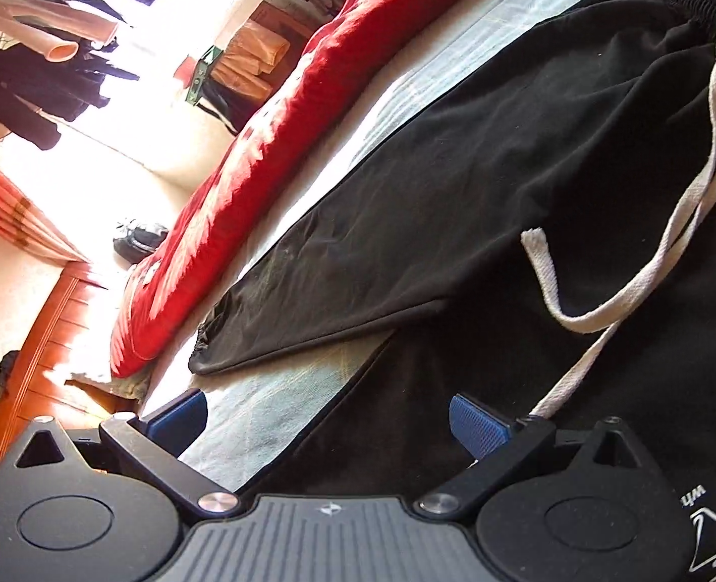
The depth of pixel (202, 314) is 32.9 in.
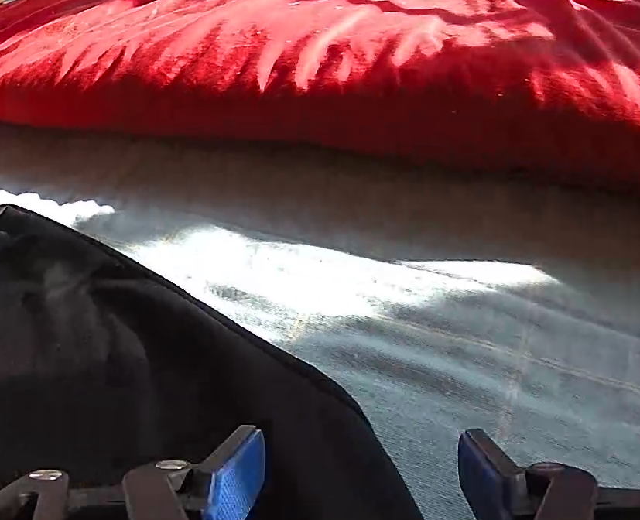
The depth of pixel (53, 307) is 17.8 in.
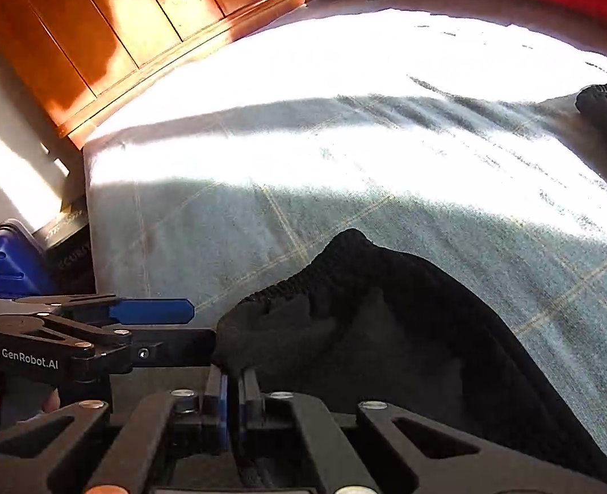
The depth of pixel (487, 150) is 14.1 in.
